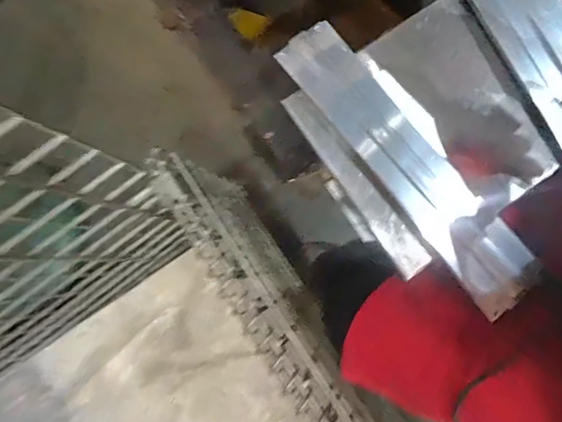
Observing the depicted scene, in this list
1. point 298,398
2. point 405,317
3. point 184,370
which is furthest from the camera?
point 184,370

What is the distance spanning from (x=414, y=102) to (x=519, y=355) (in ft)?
0.857

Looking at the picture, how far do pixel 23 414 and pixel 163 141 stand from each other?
549 mm

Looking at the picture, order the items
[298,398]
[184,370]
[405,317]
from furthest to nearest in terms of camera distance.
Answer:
[184,370]
[298,398]
[405,317]

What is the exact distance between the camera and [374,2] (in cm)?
78.3

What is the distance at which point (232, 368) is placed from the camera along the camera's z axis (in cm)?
84.3

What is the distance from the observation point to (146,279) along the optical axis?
0.849 metres

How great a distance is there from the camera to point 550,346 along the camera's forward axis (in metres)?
0.370

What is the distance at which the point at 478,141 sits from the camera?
40.9 centimetres

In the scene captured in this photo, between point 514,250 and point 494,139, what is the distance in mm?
114

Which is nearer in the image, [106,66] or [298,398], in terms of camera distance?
[298,398]

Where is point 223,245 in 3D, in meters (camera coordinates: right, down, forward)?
(-0.066, 0.038, 0.532)

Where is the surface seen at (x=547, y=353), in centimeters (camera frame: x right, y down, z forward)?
(24.2, 12.9, 36.8)

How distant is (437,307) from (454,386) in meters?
0.074

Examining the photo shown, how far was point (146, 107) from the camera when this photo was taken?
1007 mm

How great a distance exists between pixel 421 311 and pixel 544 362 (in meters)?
0.117

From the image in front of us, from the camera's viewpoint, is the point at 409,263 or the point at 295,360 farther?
the point at 295,360

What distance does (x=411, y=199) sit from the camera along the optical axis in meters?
0.398

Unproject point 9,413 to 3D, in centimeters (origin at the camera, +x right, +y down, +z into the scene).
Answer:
(-44.8, 33.4, 83.0)

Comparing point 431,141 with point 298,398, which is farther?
point 298,398

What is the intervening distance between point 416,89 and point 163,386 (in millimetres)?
710

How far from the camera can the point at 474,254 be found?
0.384 meters

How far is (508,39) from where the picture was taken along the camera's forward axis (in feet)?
1.335
